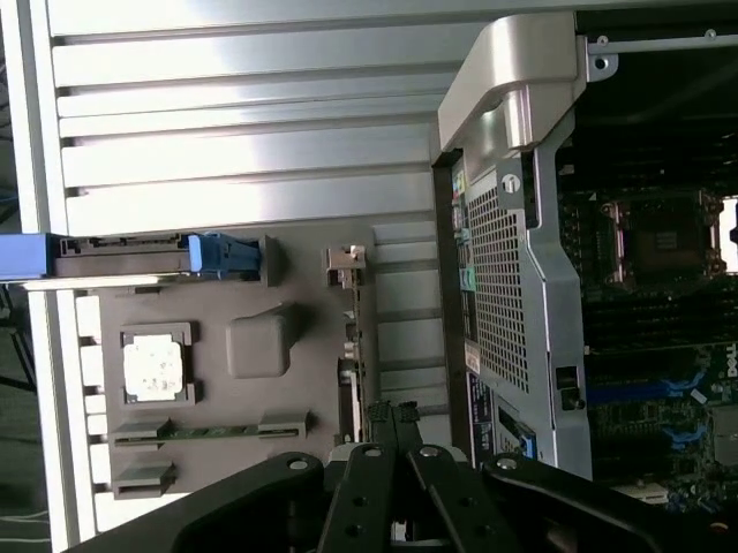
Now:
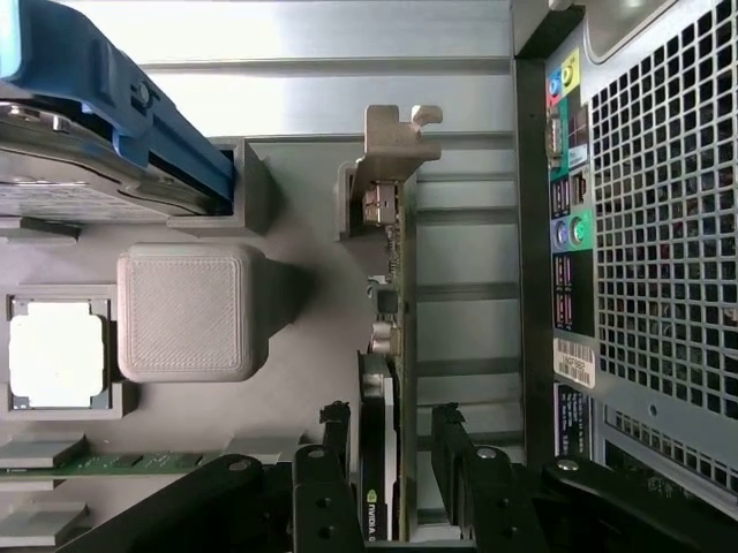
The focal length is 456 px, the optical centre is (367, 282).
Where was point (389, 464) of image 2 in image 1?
[355, 420]
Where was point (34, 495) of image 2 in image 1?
[141, 456]
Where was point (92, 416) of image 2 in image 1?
[176, 405]
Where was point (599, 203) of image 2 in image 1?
[475, 265]
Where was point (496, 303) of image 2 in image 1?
[429, 321]
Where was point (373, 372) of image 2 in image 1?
[345, 369]
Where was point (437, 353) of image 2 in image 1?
[393, 355]
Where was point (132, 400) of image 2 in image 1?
[199, 394]
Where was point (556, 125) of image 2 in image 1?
[456, 211]
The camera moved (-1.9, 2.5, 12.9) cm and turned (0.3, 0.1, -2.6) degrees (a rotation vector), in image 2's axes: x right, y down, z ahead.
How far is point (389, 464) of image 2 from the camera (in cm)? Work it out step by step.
Same point in image 1: (355, 420)
Lens distortion: small
With the camera's turn undone = (355, 420) rotated by (-0.3, -0.1, 2.6) degrees = (348, 422)
Disparity in y = 422 - 464 = -42 px
Pixels from centre = 422 - 282 = 140 px
Depth = (focal length * move down - pixels from centre * move ahead) / disparity = (456 * 2.5 - 140 * 12.9) / (-42) = (1140 - 1806) / (-42) = -666 / (-42) = 15.9 cm
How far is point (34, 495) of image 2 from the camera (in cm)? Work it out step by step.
Same point in image 1: (141, 456)
Lens distortion: small
With the camera's turn undone = (141, 456) rotated by (-0.3, -0.1, 2.6) degrees = (132, 448)
Disparity in x = 132 - 34 = 98 px
Pixels from centre = 132 - 367 = -235 px
Depth = (focal length * move right - pixels from centre * move ahead) / disparity = (456 * (-1.9) - (-235) * 12.9) / 98 = (-866.4 - (-3031.5)) / 98 = 2165.1 / 98 = 22.1 cm
